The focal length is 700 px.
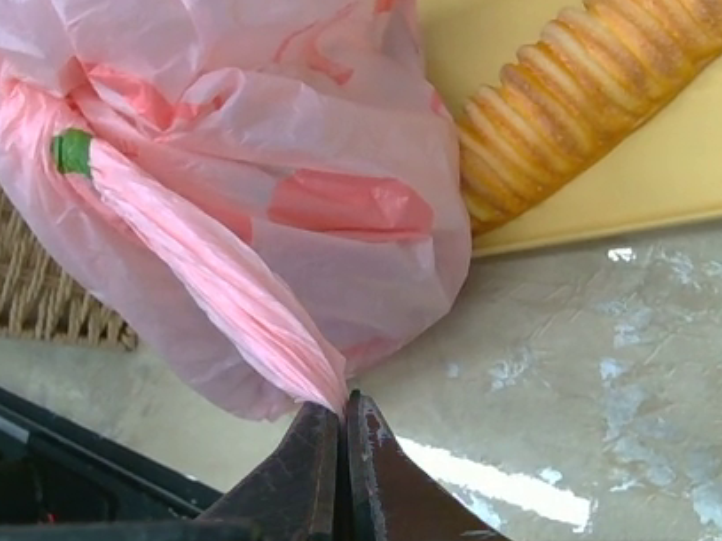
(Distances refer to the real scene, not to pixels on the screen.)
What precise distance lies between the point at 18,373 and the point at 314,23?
0.47 meters

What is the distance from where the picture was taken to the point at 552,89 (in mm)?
302

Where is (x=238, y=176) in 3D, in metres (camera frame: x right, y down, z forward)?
(-0.036, -0.027, 0.207)

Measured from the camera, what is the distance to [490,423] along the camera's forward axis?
0.33 metres

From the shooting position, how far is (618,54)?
289 mm

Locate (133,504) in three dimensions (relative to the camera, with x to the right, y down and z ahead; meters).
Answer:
(-0.154, 0.158, 0.458)

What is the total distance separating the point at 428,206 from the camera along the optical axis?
259 mm

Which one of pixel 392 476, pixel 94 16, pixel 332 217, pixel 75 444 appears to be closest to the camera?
pixel 392 476

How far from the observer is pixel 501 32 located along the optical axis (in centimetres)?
35.4

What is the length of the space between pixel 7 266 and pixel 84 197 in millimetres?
262

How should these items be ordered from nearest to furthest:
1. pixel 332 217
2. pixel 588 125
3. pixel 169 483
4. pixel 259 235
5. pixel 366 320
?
pixel 259 235
pixel 332 217
pixel 366 320
pixel 588 125
pixel 169 483

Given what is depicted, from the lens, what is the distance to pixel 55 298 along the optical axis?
0.44 meters

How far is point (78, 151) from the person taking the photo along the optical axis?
179 millimetres

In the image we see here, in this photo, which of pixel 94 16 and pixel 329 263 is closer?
pixel 94 16

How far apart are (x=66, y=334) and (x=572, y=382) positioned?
0.32 meters

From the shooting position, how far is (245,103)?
204 mm

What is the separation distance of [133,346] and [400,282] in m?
0.29

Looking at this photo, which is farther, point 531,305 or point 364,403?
point 531,305

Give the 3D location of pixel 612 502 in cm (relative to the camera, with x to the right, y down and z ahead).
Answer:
(10.6, 9.8, 28.7)

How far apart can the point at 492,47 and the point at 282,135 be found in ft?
0.59

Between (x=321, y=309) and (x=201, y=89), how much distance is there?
85mm

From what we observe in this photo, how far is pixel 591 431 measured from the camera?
0.978ft

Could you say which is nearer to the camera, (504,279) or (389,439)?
(389,439)
